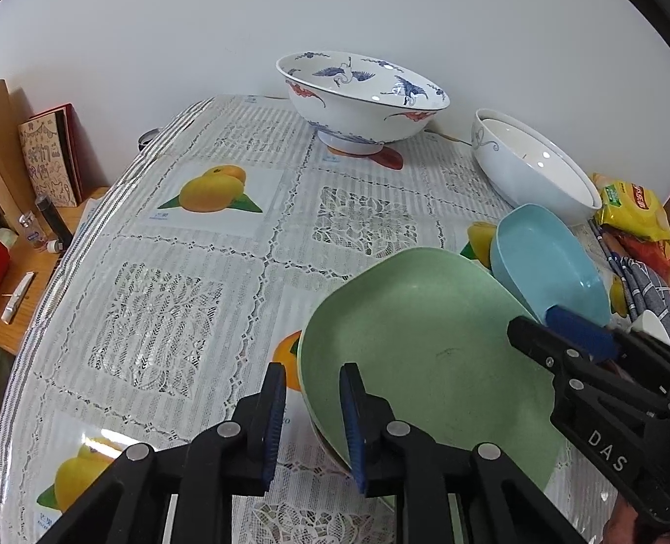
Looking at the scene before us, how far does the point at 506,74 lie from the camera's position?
1.017 feet

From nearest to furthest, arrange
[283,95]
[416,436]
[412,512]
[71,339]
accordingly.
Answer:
1. [412,512]
2. [416,436]
3. [71,339]
4. [283,95]

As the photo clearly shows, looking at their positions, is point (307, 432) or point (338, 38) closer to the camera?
point (307, 432)

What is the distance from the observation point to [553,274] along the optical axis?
237mm

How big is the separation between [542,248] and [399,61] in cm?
29.1

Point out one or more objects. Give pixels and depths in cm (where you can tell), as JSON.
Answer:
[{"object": "green square plate", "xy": [419, 347], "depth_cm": 15.5}, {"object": "blue square plate", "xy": [547, 263], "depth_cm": 24.1}, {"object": "crane-painted bowl", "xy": [360, 97]}]

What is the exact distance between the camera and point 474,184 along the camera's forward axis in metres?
0.317

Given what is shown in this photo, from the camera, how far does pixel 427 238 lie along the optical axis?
23.5 centimetres

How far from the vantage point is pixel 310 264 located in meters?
0.202

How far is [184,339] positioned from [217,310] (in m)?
0.027

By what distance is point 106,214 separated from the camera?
20.2 centimetres

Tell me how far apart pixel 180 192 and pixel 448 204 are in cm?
24.6

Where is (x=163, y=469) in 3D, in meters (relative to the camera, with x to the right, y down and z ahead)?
(-0.043, 0.050, 0.056)

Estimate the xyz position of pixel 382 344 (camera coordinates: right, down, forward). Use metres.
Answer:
(0.024, 0.037, 0.149)

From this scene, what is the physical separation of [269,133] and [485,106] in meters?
0.311

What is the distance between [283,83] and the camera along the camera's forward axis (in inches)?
14.05

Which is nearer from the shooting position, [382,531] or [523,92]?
[382,531]

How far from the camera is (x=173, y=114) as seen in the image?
1.272 feet
